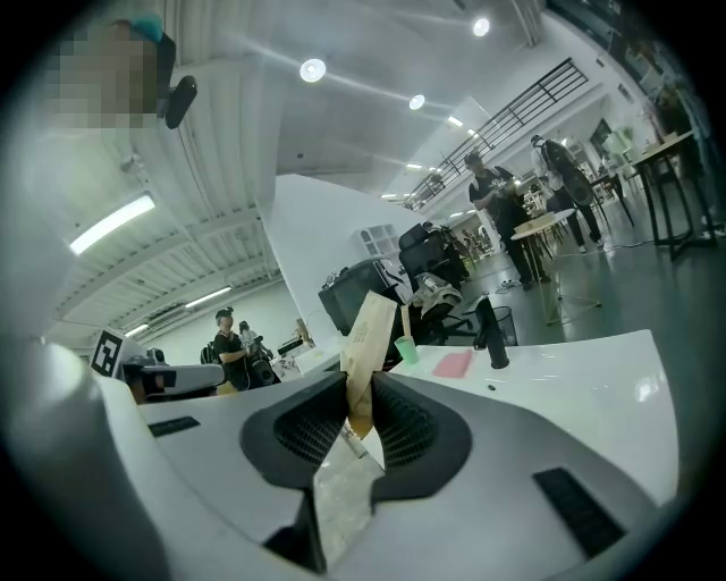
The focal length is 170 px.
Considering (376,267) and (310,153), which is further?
(310,153)

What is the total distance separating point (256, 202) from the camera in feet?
6.354

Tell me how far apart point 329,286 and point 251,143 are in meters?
1.706

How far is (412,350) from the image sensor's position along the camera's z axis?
0.583 m

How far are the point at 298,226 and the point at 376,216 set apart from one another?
184.5cm

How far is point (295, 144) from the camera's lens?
4214 millimetres

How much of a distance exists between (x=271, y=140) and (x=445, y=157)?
6.587 m

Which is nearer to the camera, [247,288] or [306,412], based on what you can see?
[306,412]

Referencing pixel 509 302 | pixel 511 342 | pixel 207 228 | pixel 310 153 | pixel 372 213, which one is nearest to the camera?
pixel 511 342

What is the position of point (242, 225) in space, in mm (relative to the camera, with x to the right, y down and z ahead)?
(-1790, -925, 2169)

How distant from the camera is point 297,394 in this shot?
74 millimetres

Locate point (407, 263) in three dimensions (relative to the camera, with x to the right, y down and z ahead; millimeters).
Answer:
(489, -253, 1801)

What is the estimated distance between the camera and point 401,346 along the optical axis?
1.923ft

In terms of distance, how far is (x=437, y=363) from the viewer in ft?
1.664

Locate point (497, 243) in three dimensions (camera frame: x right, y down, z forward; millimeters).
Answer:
(4304, -1401, 4554)

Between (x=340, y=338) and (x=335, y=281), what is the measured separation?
57.3 centimetres

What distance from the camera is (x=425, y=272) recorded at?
1587 mm

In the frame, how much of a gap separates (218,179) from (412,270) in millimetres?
2491

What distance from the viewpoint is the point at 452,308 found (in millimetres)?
1179

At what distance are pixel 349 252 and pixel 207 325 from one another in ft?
13.444

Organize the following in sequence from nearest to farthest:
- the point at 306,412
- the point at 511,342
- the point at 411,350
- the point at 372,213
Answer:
the point at 306,412
the point at 411,350
the point at 511,342
the point at 372,213

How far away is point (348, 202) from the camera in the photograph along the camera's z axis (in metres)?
3.603

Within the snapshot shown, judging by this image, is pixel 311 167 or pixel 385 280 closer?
pixel 385 280
